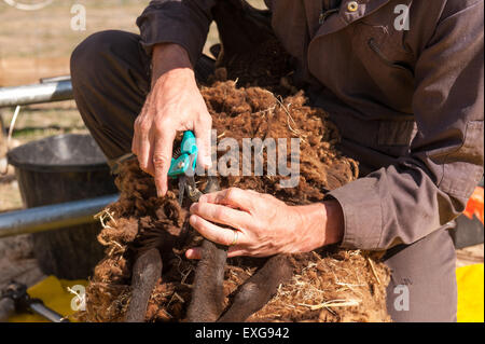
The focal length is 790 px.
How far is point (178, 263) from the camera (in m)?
0.925
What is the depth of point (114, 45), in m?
1.211
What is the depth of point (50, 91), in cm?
134.5
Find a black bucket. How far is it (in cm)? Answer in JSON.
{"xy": [61, 186], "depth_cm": 152.8}
